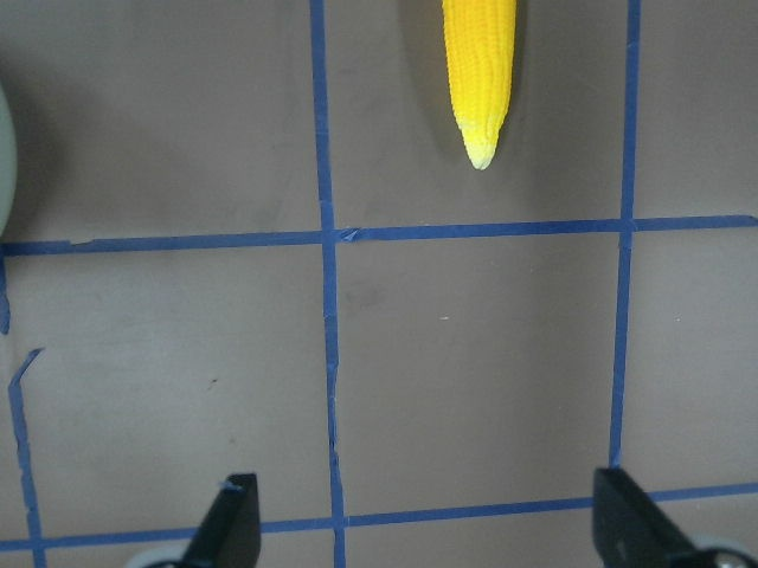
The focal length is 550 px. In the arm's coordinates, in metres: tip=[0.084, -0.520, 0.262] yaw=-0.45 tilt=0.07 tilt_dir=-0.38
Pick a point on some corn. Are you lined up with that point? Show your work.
Corn: at (480, 26)
Going straight down, the gripper lands at: (371, 321)
Offset right in the picture: about 0.075 m
Offset up in the picture: about 0.204 m
Picture right, in the arm's axes = (cos(yaw), sin(yaw)) = (cos(-0.45), sin(-0.45)) = (0.900, -0.435)
Picture up, in the arm's axes = (-sin(yaw), cos(yaw)) = (0.435, 0.900)
Move = offset right * picture right + offset up * picture up = 0.075 * (0.900, -0.435) + 0.204 * (0.435, 0.900) = (0.156, 0.151) m
New position = tip + move = (0.084, -0.520) + (0.156, 0.151) = (0.240, -0.369) m
Distance to move = sqrt(0.156^2 + 0.151^2) = 0.217 m
Lined up (within 0.02 m)? 0.217 >= 0.02, so no
